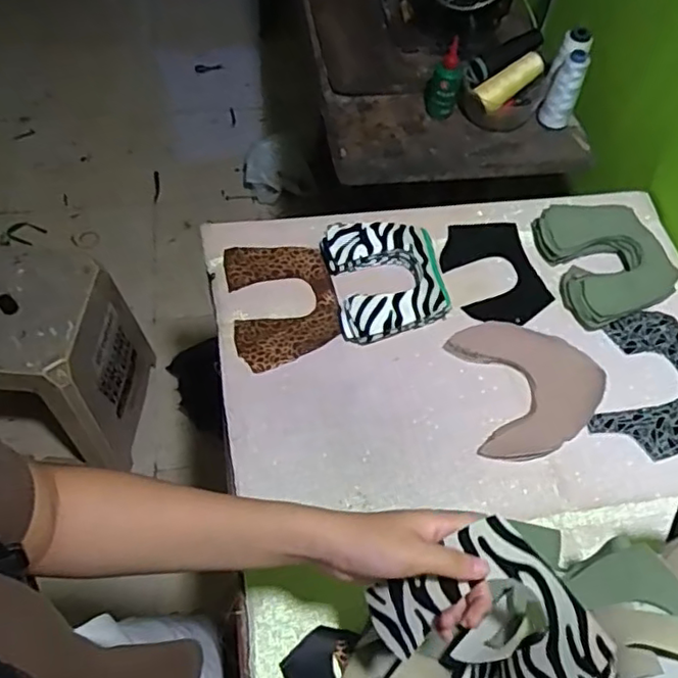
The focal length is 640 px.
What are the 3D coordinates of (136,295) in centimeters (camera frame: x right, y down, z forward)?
(-51.1, -10.9, 160.8)

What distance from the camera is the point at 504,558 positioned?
0.424 m

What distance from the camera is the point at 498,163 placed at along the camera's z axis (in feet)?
3.008

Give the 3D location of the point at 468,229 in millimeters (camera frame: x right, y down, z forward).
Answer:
(168, -143, 829)

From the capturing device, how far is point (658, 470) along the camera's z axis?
2.198 feet

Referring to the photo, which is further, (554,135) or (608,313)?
(554,135)

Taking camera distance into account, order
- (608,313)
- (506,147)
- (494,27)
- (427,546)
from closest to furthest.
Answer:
(427,546)
(608,313)
(506,147)
(494,27)

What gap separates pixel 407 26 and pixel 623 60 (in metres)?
0.328

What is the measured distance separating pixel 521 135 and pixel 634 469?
0.521 m

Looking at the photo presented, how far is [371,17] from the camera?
108.7cm

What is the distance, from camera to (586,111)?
0.974m

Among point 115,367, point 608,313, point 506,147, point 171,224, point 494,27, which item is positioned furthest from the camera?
point 171,224

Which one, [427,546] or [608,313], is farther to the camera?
[608,313]

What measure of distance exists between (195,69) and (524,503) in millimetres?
1839

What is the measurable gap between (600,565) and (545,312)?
338 millimetres

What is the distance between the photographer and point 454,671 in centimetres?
53.5

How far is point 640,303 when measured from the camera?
75.1cm

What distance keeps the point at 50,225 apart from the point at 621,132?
139.9cm

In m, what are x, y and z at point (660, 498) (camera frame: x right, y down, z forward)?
(0.328, 0.163, 0.652)

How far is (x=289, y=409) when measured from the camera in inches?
26.89

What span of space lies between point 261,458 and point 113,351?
69.0 centimetres

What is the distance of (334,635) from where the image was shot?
1.850 ft

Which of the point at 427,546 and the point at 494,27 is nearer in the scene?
the point at 427,546
